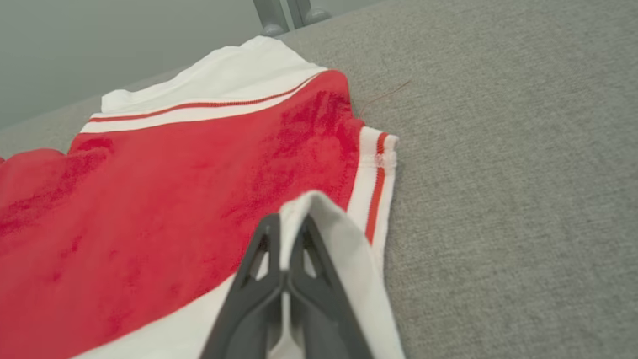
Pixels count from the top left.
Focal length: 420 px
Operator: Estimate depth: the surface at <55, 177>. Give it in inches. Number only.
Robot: 8.5
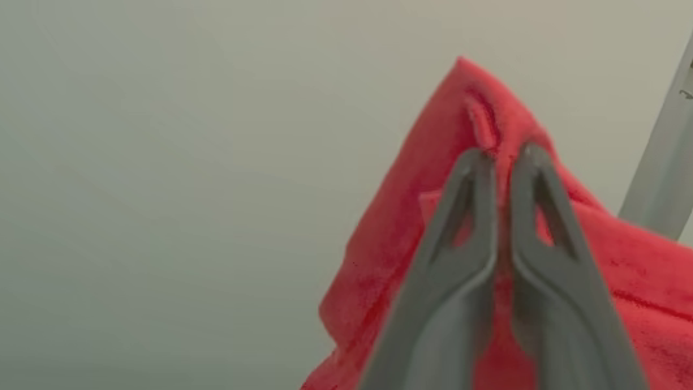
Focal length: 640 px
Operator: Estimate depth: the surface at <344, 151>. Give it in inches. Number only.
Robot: 20.2
